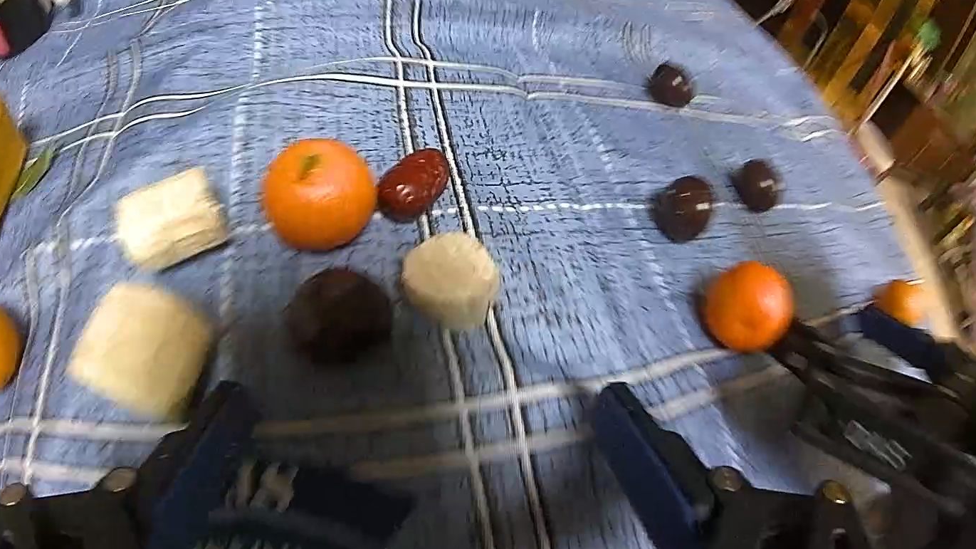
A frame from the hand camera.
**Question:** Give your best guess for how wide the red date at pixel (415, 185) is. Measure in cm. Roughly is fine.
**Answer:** I'd put it at 2 centimeters.

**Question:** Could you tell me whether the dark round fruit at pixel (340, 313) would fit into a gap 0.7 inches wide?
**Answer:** no

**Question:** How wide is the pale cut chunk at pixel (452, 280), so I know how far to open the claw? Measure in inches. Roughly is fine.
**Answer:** Best guess: 1 inch.

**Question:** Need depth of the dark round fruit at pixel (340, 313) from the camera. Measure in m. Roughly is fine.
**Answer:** 0.11 meters.

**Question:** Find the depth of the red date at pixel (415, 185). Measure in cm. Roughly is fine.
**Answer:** The depth is 14 centimeters.

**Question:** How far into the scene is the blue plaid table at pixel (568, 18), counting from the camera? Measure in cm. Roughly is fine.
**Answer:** 25 centimeters or so.

